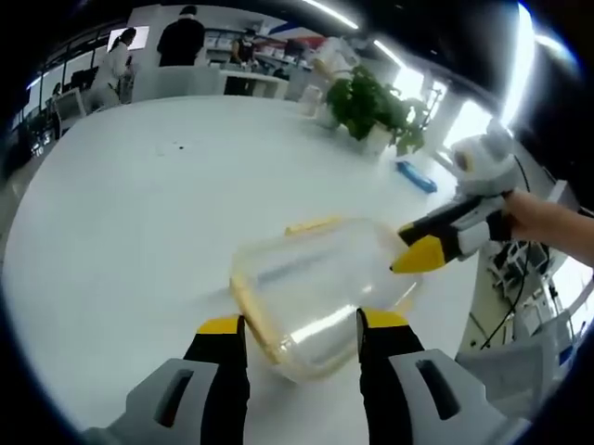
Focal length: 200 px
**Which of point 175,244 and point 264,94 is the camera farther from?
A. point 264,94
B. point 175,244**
A

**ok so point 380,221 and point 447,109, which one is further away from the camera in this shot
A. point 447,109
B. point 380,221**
A

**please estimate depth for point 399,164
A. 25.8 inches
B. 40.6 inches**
A

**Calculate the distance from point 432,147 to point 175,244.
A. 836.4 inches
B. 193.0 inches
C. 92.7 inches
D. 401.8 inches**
B

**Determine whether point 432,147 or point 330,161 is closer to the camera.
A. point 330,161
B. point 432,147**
A

